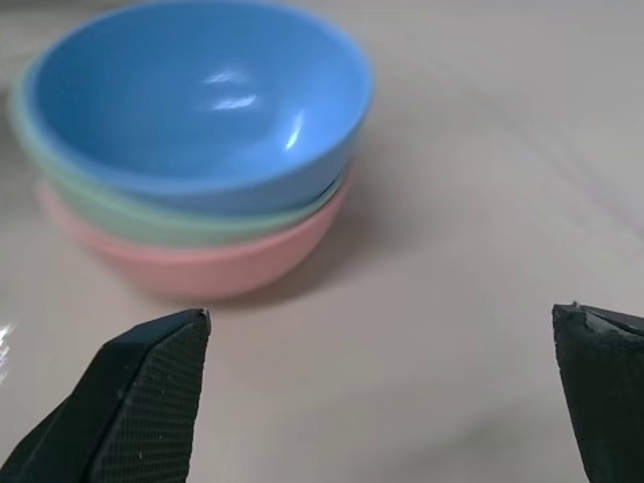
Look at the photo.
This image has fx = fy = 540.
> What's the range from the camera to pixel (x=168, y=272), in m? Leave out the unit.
0.203
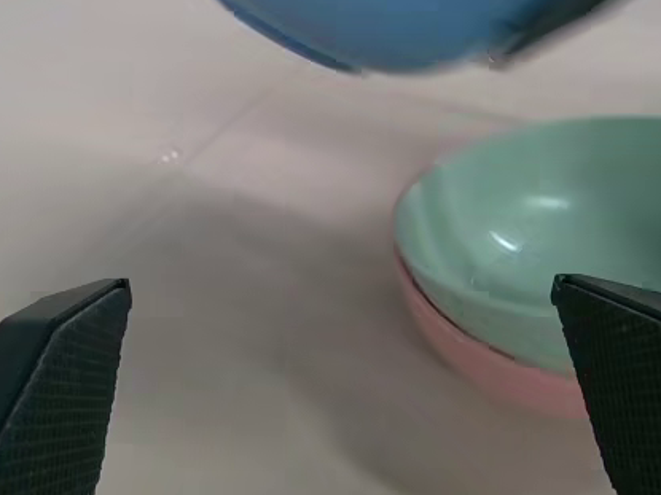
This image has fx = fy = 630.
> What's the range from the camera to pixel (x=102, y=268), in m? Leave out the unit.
0.315
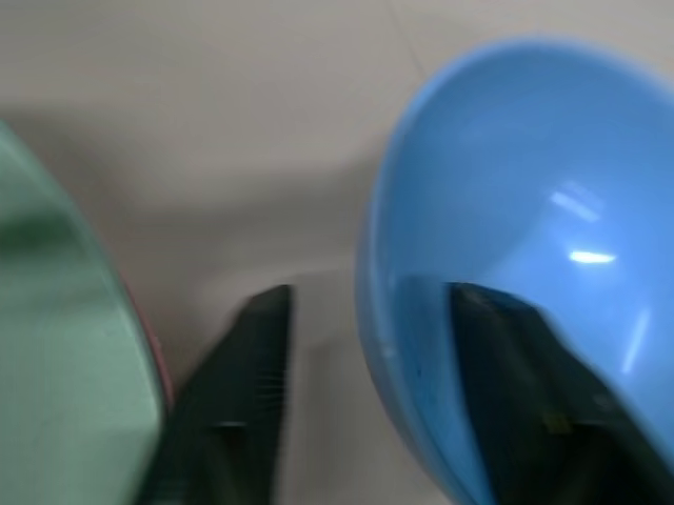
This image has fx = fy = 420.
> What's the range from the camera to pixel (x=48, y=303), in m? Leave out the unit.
0.083
